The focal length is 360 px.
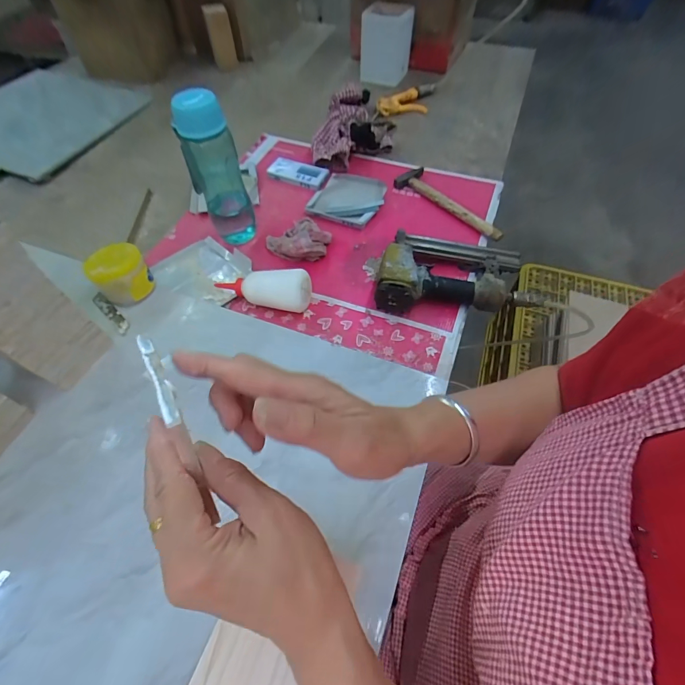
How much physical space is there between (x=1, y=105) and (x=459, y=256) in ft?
4.044

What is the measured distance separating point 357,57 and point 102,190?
837 mm

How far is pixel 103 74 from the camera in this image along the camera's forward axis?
3.545 ft

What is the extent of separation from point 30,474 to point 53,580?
0.423ft

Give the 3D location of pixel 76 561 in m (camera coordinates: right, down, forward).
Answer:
(-0.279, 0.230, 0.380)

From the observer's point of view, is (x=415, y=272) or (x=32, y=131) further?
(x=32, y=131)

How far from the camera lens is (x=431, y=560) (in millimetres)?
448

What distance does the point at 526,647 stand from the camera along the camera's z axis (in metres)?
0.191

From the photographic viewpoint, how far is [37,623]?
352mm

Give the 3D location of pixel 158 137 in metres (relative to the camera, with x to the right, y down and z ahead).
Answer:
(-0.444, -0.495, 0.874)

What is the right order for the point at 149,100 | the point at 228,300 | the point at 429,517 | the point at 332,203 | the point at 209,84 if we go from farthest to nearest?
the point at 209,84
the point at 149,100
the point at 332,203
the point at 228,300
the point at 429,517

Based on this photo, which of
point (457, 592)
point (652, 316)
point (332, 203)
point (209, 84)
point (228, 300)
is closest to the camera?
point (652, 316)

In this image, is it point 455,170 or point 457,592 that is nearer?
point 457,592

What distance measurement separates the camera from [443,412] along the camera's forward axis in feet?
0.901

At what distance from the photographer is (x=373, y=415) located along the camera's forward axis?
0.218 m

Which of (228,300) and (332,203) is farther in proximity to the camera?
(332,203)

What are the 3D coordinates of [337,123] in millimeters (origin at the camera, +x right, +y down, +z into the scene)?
(-13, -514, 851)

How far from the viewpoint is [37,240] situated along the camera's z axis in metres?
0.711

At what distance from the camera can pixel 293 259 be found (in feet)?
2.106

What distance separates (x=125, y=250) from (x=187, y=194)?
237mm

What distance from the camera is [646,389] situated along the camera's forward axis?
8.24 inches

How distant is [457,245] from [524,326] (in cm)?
51.2

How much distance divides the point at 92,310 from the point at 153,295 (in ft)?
0.309
